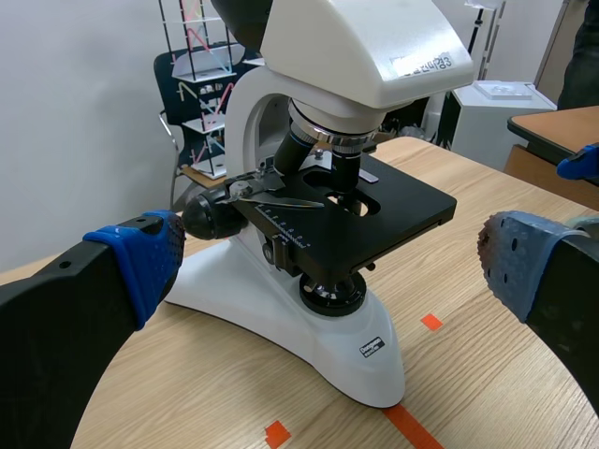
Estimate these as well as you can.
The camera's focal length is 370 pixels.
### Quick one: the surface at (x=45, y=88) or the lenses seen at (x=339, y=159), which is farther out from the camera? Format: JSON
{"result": "surface at (x=45, y=88)"}

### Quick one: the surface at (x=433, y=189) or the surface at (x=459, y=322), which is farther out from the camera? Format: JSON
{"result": "surface at (x=459, y=322)"}

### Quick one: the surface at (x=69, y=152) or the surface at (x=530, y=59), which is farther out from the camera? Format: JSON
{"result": "surface at (x=530, y=59)"}

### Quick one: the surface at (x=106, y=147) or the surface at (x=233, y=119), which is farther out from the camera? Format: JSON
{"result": "surface at (x=106, y=147)"}

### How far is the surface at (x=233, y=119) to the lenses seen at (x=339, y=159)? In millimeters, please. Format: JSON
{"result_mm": 111}

